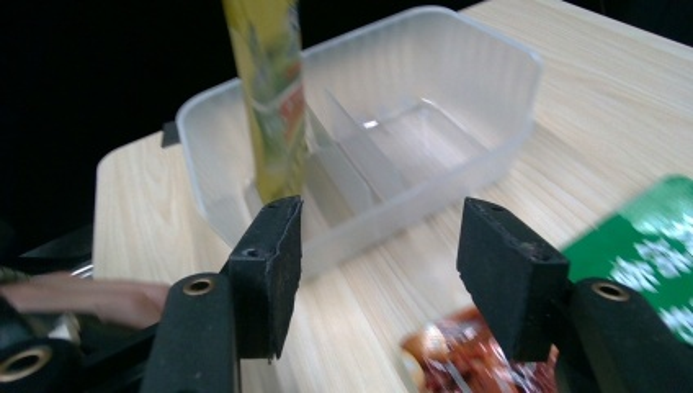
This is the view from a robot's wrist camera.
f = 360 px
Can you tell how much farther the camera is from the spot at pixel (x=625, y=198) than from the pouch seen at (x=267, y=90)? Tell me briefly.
The gap is 9.5 cm.
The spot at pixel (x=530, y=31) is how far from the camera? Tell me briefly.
42.4 cm.
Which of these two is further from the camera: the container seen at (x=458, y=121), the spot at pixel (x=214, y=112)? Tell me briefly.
The container seen at (x=458, y=121) is more distant.
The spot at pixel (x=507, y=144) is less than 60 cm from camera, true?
Yes
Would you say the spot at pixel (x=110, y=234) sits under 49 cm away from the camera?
Yes
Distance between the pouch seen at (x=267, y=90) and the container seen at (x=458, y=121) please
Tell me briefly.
About 22.7 cm, straight-line.
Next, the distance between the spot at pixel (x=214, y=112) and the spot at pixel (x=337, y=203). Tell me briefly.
approx 12.4 cm
